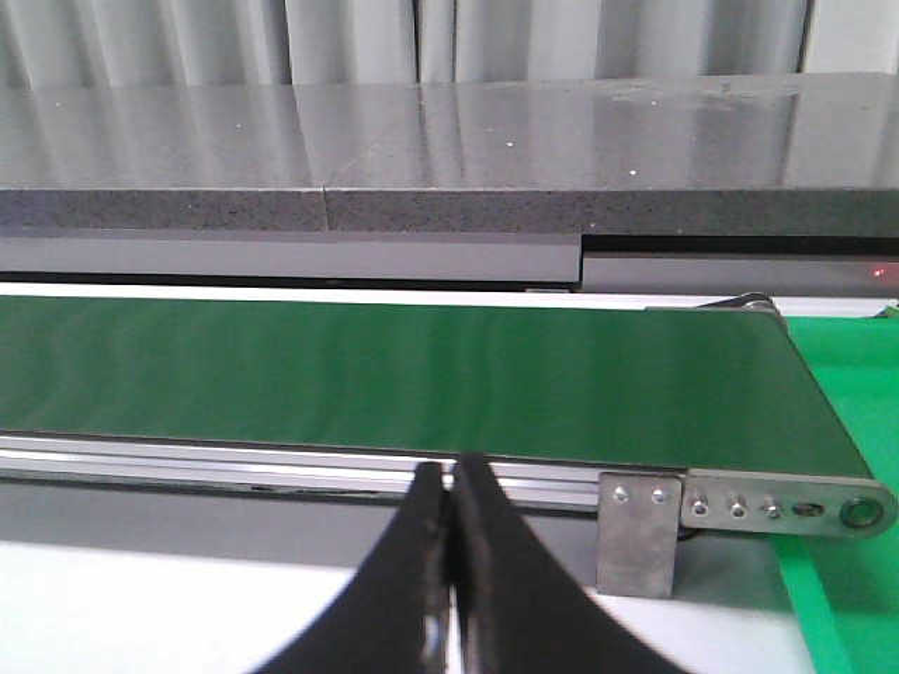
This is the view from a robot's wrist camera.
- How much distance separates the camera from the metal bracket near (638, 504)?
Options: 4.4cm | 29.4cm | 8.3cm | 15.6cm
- 29.4cm
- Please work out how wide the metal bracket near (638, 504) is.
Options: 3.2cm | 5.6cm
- 3.2cm
